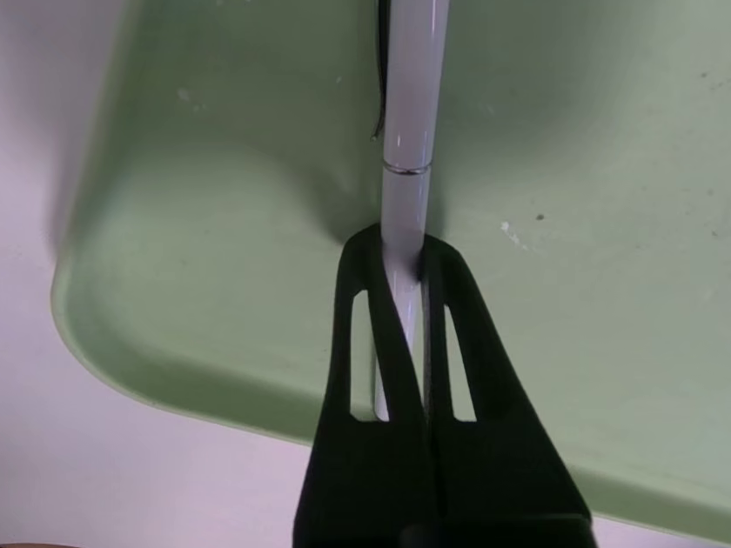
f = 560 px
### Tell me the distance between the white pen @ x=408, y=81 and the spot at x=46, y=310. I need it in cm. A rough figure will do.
10 cm

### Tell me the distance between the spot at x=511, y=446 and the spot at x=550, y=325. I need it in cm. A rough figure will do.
5 cm

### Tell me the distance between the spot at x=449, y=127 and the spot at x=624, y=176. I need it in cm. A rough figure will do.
4 cm

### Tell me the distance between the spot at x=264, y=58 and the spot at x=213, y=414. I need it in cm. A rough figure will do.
9 cm

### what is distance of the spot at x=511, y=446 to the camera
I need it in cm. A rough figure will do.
9 cm

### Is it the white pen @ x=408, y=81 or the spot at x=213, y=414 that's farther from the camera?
The spot at x=213, y=414

